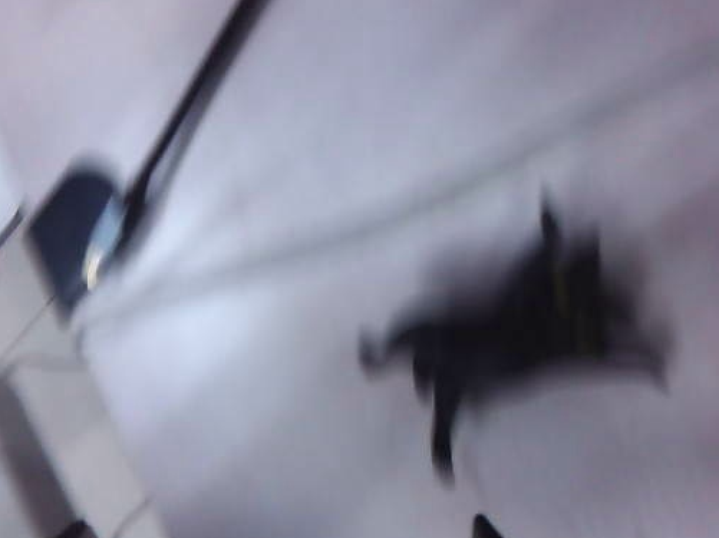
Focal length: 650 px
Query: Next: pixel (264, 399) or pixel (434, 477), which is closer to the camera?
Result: Pixel (434, 477).
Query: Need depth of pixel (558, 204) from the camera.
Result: ~14.8 centimetres.
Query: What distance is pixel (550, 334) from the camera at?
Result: ~14.6 centimetres.
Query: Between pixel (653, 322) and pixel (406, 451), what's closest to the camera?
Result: Pixel (653, 322).
